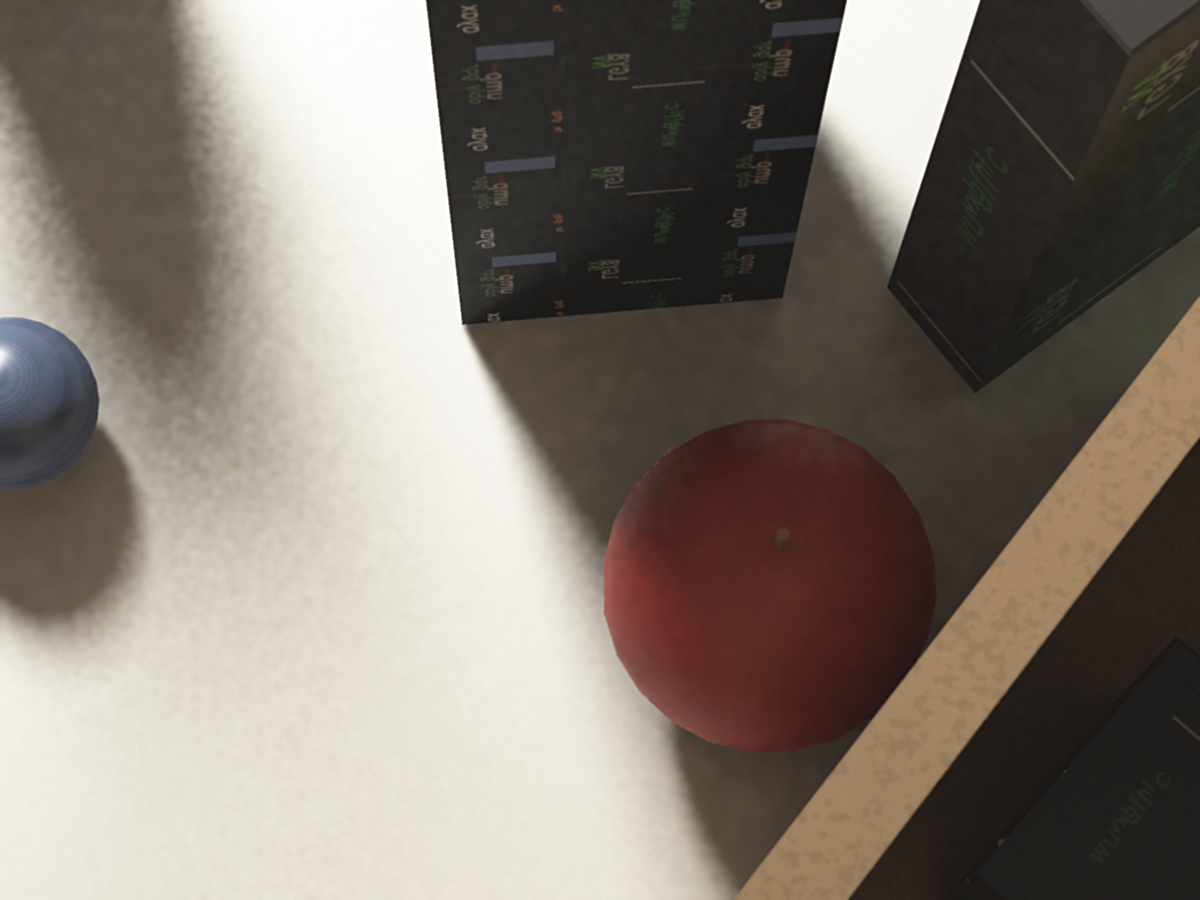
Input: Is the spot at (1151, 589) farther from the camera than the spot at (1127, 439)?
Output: Yes
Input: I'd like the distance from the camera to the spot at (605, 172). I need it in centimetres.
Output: 58.5
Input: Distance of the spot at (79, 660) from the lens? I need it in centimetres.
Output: 64.6
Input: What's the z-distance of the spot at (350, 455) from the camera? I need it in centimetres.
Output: 66.1
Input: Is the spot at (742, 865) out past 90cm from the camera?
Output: No
